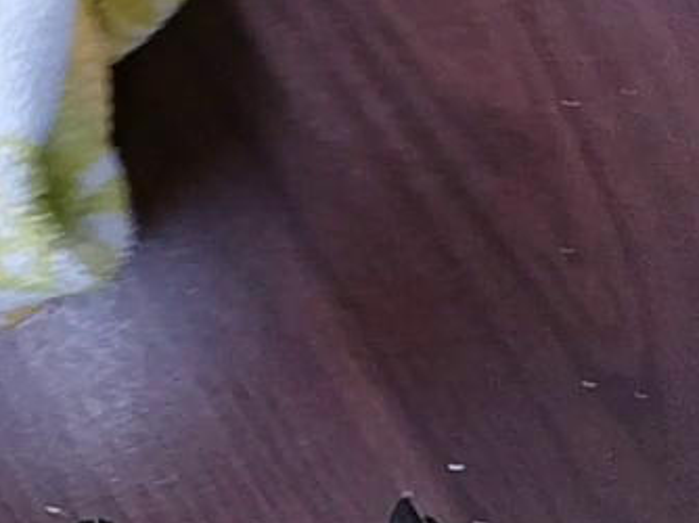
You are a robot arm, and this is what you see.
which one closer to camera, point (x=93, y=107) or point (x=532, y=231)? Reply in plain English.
Going with point (x=93, y=107).
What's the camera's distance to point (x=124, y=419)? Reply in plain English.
17.7 centimeters, roughly.
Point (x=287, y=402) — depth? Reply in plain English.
About 17.7 centimeters.
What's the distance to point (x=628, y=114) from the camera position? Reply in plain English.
The depth is 16.8 centimeters.
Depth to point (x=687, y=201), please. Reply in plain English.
The depth is 17.3 centimeters.
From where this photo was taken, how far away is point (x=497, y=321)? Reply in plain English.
17.6 centimeters, roughly.
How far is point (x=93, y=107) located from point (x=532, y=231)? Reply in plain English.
That's roughly 10.8 centimeters.
